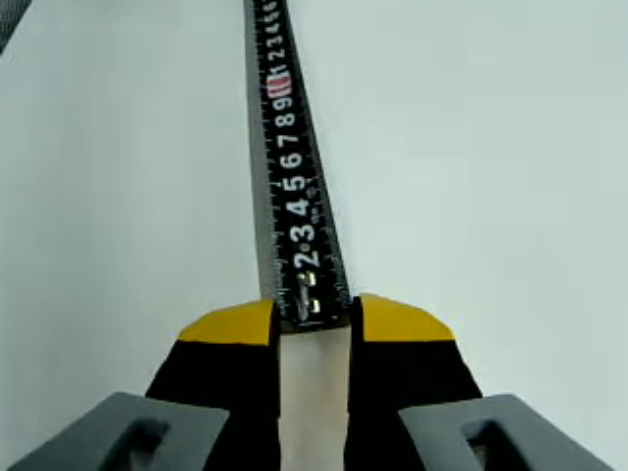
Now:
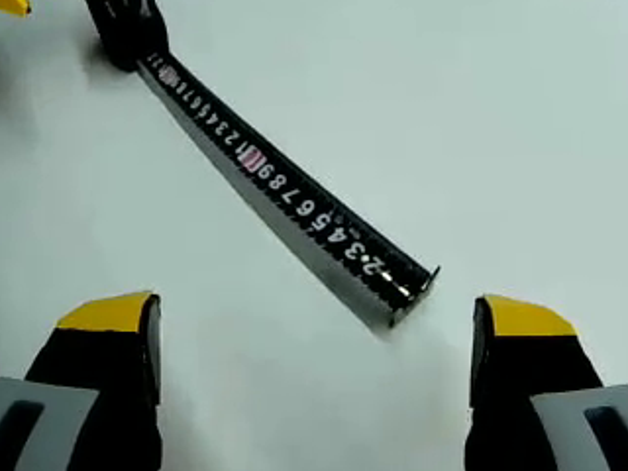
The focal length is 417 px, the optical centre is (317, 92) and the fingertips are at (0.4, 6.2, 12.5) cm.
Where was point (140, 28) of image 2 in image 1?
out of view
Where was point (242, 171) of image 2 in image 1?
[262, 92]
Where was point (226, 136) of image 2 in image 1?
[272, 51]
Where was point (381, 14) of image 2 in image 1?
[529, 38]
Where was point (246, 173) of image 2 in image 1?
[263, 96]
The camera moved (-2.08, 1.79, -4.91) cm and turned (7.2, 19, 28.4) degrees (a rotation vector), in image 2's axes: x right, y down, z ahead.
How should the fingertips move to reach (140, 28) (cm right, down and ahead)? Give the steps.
In image 1: out of view, so can't triangulate
Depth by eye ≈ 27.1 cm
Right of the camera ≈ -12.4 cm
Down from the camera ≈ -4.5 cm
Offset = (right, down, depth) − fingertips = (-12.4, -4.5, 27.1) − (0.4, 6.2, 12.5) = (-12.8, -10.7, 14.6) cm
Between the fingers? no
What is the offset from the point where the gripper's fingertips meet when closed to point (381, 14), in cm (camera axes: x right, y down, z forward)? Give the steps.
In image 1: (529, 38)
Lens distortion: too large to triangulate
Depth by eye ≈ 31.1 cm
Right of the camera ≈ 4.9 cm
Down from the camera ≈ -5.9 cm
Offset = (right, down, depth) − fingertips = (4.9, -5.9, 31.1) − (0.4, 6.2, 12.5) = (4.5, -12.1, 18.6) cm
Between the fingers? no
